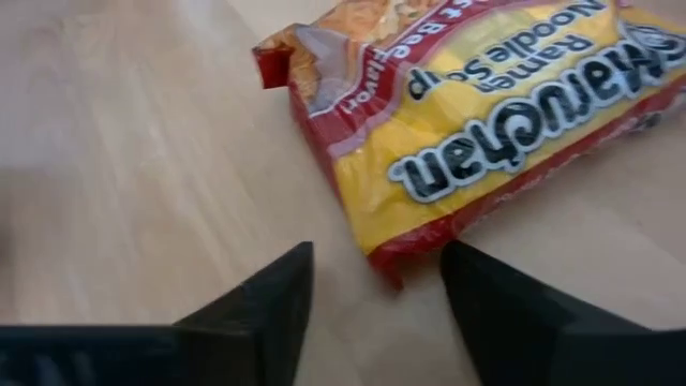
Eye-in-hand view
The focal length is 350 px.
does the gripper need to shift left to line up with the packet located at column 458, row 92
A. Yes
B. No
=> B. No
